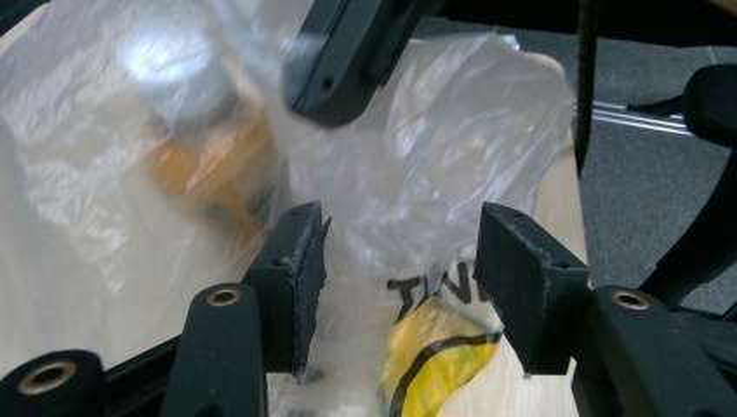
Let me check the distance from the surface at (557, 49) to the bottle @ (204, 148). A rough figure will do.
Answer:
About 162 centimetres
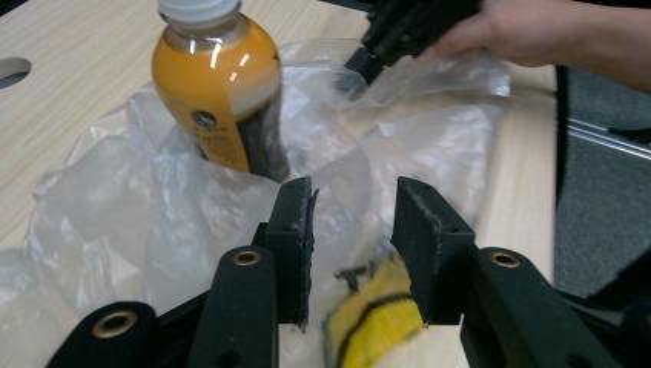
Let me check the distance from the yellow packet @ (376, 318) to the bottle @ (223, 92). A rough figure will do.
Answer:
About 14 centimetres
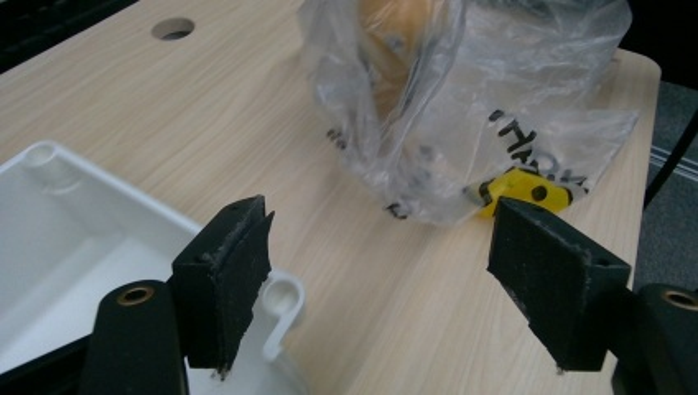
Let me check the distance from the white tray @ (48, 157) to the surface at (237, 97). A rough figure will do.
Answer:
About 18 centimetres
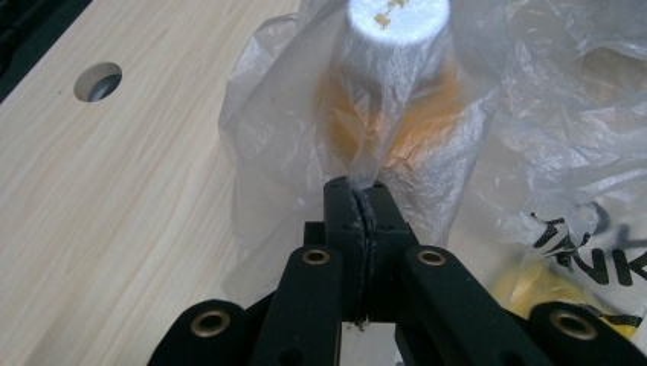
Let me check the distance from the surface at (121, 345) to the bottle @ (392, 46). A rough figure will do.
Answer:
About 26 centimetres
